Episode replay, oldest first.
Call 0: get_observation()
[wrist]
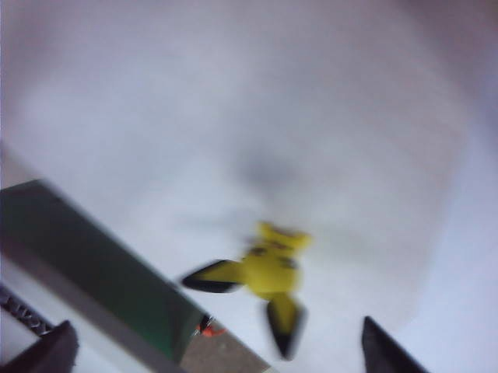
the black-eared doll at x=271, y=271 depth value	0.18 meters
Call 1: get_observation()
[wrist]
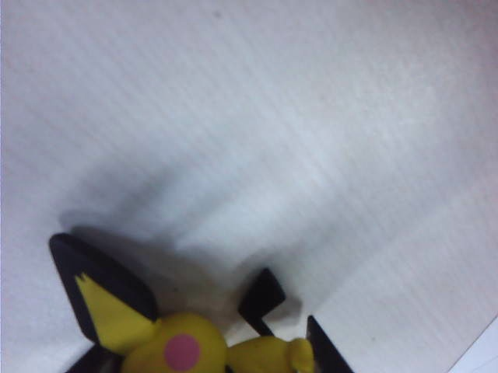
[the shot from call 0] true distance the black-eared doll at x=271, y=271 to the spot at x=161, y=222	0.10 meters
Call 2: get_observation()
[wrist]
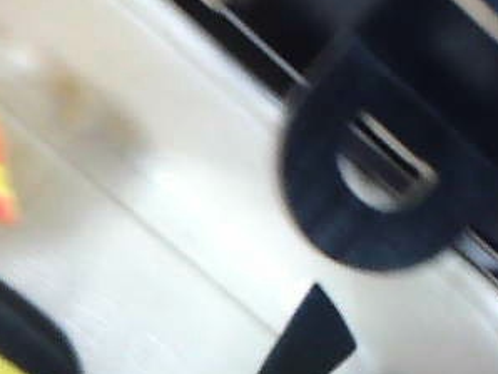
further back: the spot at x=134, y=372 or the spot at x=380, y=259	the spot at x=134, y=372
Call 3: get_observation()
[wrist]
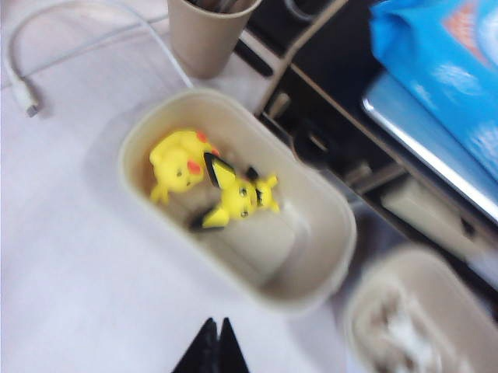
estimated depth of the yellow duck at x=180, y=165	0.26 meters
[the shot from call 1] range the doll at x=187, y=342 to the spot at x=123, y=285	0.02 meters
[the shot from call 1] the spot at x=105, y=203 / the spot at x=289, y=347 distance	0.05 meters
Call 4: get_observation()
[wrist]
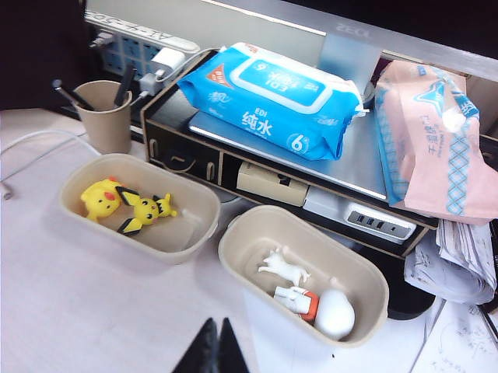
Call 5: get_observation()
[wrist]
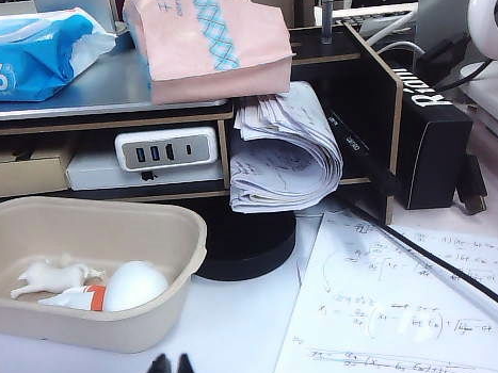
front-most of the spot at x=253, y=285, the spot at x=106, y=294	the spot at x=106, y=294
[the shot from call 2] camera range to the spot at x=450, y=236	0.12 meters
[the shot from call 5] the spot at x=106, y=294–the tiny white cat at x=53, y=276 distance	0.07 meters
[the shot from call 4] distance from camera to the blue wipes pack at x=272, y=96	0.40 meters
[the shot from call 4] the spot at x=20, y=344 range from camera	0.34 meters
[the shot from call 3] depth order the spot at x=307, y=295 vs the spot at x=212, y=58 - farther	the spot at x=212, y=58
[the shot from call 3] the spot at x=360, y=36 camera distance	0.25 meters
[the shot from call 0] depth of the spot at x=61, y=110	0.23 meters
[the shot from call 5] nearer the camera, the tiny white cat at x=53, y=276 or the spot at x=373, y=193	the tiny white cat at x=53, y=276
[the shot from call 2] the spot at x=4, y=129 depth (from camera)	0.18 meters
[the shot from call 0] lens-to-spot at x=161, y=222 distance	0.25 meters
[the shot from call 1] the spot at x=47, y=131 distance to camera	0.07 meters
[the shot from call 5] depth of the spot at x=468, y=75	0.53 meters
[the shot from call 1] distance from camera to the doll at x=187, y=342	0.08 meters
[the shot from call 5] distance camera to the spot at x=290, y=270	0.36 meters
